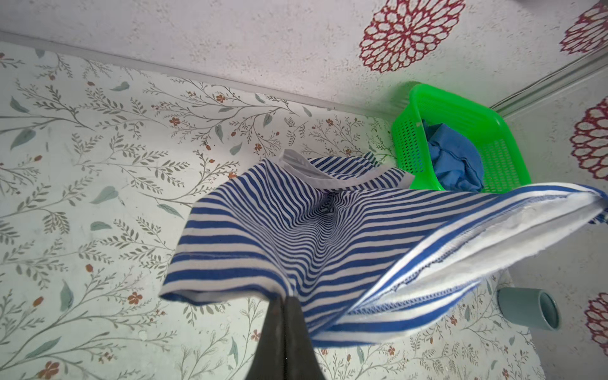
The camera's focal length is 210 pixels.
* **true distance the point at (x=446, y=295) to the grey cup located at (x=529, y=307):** 59.8 cm
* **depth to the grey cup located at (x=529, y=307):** 46.3 cm
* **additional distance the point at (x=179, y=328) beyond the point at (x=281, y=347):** 21.3 cm
